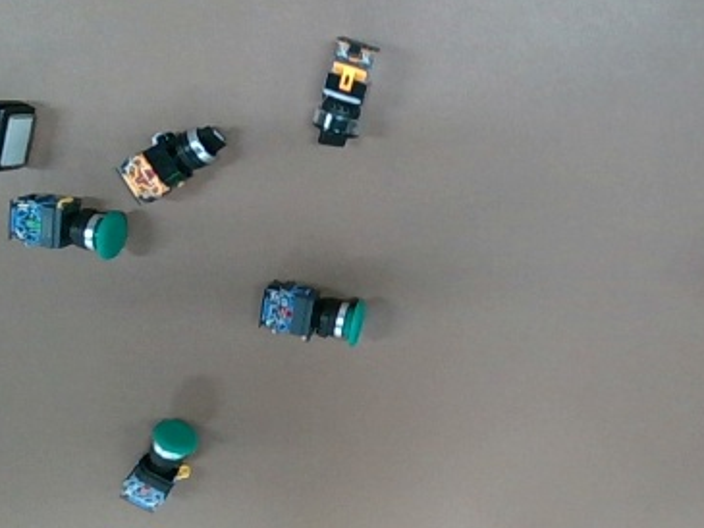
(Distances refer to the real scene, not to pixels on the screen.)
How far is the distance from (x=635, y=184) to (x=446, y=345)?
0.199 metres

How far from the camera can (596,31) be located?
52.8 cm

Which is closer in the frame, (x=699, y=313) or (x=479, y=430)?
(x=699, y=313)

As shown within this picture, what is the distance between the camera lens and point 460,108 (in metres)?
0.558

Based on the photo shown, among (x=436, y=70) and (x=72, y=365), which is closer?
(x=436, y=70)

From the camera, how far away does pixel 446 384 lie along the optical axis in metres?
0.623

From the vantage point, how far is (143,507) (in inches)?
26.11

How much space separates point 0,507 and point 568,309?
1.771 ft

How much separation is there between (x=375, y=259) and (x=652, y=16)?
27.6cm

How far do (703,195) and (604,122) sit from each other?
3.84 inches

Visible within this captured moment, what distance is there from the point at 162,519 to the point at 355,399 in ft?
0.714

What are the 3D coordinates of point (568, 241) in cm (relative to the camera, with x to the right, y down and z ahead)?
(17.1, -1.8, 57.5)

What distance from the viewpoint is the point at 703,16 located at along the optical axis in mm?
515

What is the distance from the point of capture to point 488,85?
1.805ft

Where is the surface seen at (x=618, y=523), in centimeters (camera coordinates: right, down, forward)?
(23.9, 23.4, 64.0)

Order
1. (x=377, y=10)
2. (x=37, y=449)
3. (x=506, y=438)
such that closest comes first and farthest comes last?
(x=377, y=10) → (x=506, y=438) → (x=37, y=449)

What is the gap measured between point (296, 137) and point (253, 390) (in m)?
0.218

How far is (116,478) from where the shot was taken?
0.690 metres

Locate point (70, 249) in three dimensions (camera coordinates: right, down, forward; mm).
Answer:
(-223, -11, 631)

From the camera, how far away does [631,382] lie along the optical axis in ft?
1.971

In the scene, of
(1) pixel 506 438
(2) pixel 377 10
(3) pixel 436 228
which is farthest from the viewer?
(1) pixel 506 438

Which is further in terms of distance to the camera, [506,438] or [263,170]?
[506,438]

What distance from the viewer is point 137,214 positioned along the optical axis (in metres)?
0.615
